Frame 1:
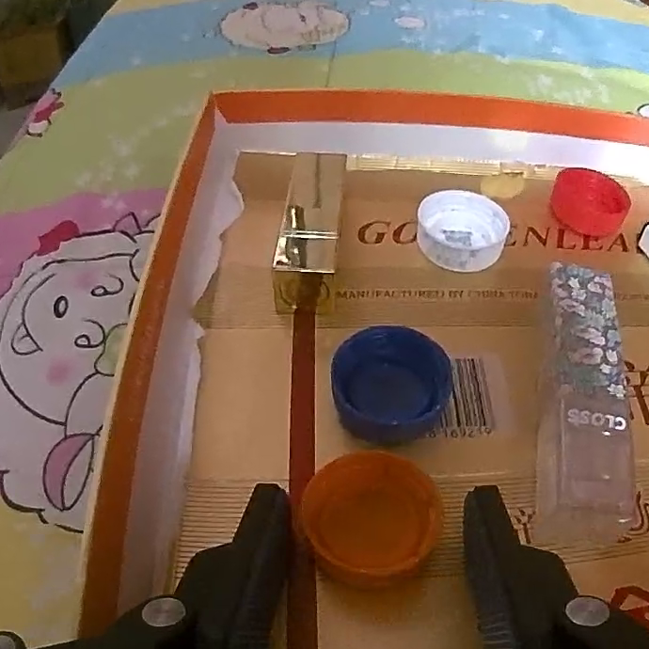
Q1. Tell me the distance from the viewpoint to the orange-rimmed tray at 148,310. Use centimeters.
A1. about 13.5 centimetres

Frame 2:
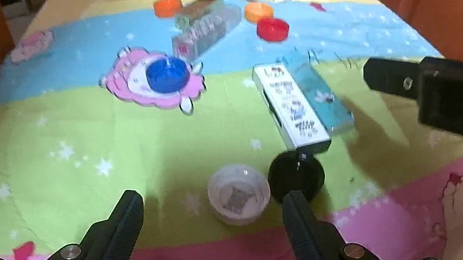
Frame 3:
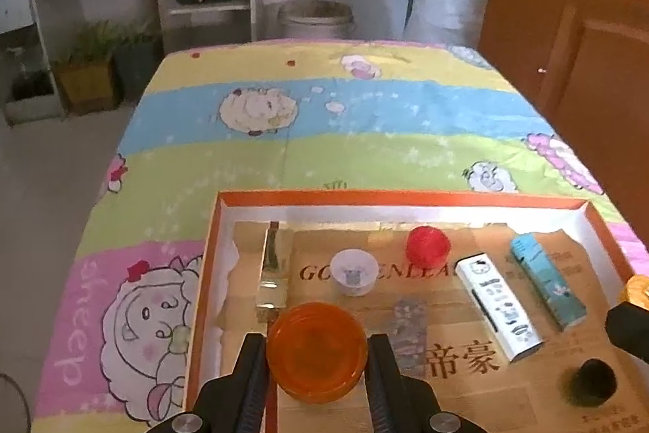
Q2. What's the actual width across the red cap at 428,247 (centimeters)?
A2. about 3.1 centimetres

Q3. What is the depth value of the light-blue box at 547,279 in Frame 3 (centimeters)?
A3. about 25.6 centimetres

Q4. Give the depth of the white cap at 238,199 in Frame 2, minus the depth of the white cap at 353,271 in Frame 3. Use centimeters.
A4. -11.6 centimetres

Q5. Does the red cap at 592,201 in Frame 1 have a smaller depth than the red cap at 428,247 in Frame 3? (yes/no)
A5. yes

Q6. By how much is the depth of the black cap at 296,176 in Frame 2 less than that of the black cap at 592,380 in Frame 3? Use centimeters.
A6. 5.6 centimetres

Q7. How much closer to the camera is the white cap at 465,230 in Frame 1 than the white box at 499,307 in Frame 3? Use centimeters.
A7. 5.1 centimetres

